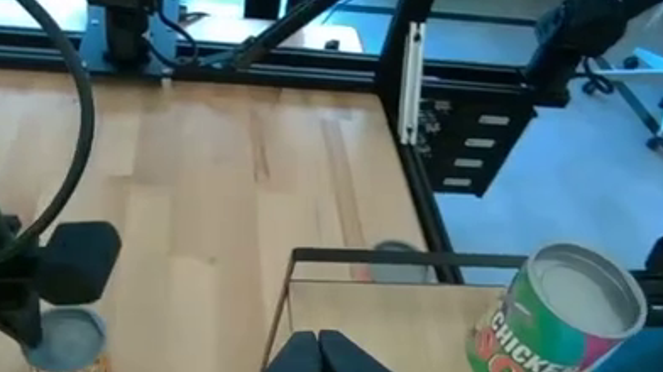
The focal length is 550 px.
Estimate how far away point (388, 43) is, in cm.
73.7
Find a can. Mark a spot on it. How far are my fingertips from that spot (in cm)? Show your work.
Where the fingertips would meet: at (310, 355), depth ≈ 11.0 cm
Can: at (569, 311), depth ≈ 28.7 cm
Ahead = object depth - fingertip depth = 28.7 - 11.0 = 17.7 cm
Right of the fingertips ≈ 15.3 cm
Down from the fingertips ≈ 0.9 cm
Total distance = √(ahead² + right² + down²) = √(17.7² + 15.3² + 0.9²) = 23.4 cm
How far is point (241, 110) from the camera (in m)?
0.726
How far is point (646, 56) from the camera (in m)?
2.561
